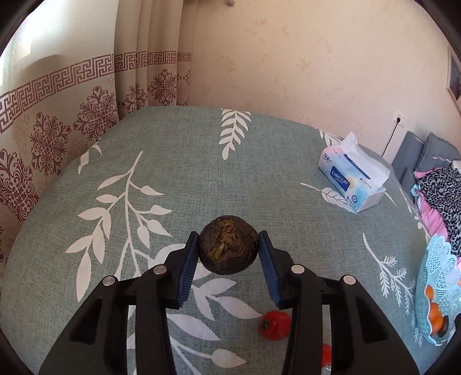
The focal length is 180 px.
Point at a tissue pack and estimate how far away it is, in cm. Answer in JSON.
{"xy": [353, 185], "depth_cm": 23.3}
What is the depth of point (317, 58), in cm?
68.7
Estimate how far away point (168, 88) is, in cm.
54.1
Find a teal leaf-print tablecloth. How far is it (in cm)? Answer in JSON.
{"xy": [173, 173], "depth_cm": 24.5}
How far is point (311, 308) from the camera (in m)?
0.048
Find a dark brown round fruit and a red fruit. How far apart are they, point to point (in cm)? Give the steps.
Dark brown round fruit: pixel (229, 245), depth ≈ 10.4 cm
Red fruit: pixel (275, 324), depth ≈ 10.7 cm
Difference in the image plane ≈ 8.1 cm
Depth difference = 10.7 - 10.4 = 0.3 cm
Straight-line distance = √(difference in the image plane² + depth difference²) = √(8.1² + 0.3²) = 8.1 cm
